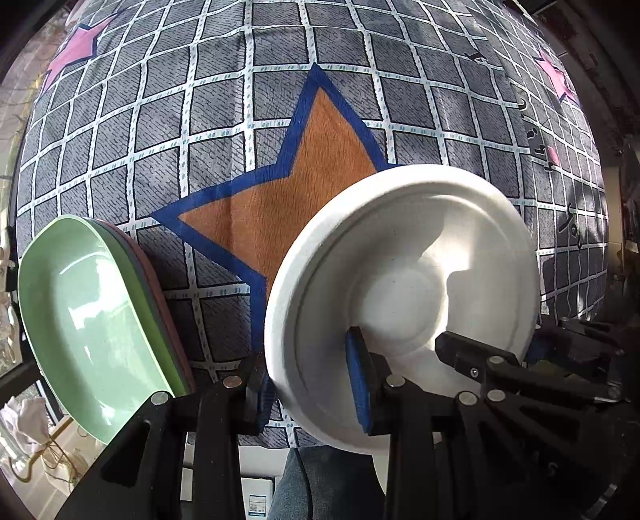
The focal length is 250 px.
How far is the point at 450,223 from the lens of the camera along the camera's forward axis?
0.324 ft

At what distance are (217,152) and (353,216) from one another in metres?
0.108

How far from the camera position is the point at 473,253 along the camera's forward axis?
10.6cm

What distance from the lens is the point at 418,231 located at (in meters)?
0.104

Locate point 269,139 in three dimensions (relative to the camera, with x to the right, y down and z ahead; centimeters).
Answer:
(-2.8, -8.1, 13.4)

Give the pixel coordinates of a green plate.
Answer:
[92, 319]

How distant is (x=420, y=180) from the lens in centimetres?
7.5

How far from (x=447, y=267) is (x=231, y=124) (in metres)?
0.155

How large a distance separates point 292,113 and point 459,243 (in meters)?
0.124

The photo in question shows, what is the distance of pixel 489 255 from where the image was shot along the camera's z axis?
101mm

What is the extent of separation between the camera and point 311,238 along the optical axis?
7.9cm

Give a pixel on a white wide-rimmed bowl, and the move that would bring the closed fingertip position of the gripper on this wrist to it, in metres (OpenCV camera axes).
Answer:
(404, 288), offset (0.046, -0.026, -0.010)

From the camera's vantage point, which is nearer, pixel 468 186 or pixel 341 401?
pixel 468 186

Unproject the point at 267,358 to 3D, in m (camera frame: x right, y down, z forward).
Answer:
(-0.017, 0.031, 0.085)

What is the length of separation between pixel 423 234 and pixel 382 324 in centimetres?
5.0

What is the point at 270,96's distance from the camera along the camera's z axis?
0.425 ft

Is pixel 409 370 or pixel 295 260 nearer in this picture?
pixel 295 260

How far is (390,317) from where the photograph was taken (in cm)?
12.2

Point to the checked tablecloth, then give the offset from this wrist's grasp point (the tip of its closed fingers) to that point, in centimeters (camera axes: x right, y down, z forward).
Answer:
[200,119], offset (-7.6, -13.7, 0.0)
